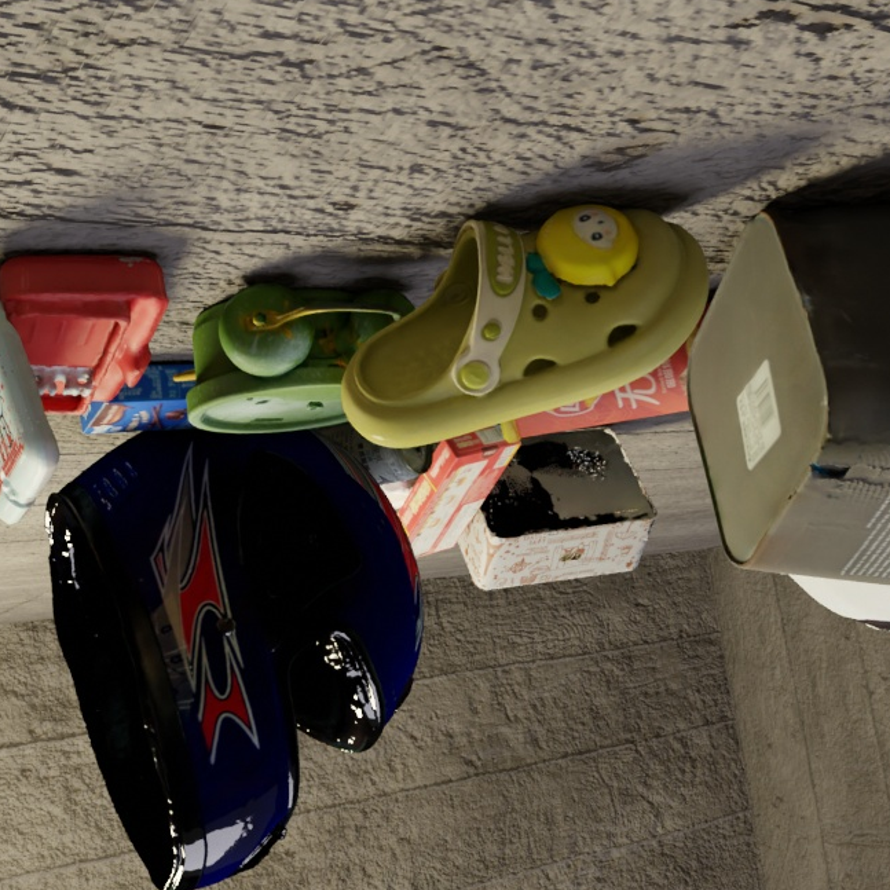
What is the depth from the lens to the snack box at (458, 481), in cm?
110.4
